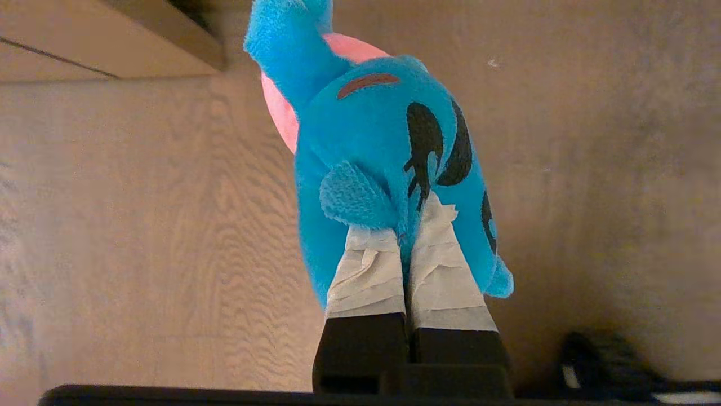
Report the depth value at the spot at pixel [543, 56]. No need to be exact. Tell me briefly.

From the viewpoint of this photo, the spot at pixel [543, 56] is 54 centimeters away.

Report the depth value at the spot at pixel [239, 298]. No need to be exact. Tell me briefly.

From the viewpoint of this photo, the spot at pixel [239, 298] is 59 centimeters away.

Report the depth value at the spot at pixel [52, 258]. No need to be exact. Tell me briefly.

From the viewpoint of this photo, the spot at pixel [52, 258] is 58 centimeters away.

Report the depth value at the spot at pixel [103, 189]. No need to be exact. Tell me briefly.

From the viewpoint of this photo, the spot at pixel [103, 189] is 57 centimeters away.

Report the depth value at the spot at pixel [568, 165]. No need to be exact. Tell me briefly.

From the viewpoint of this photo, the spot at pixel [568, 165] is 56 centimeters away.

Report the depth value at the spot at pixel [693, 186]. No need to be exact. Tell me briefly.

From the viewpoint of this photo, the spot at pixel [693, 186] is 56 centimeters away.

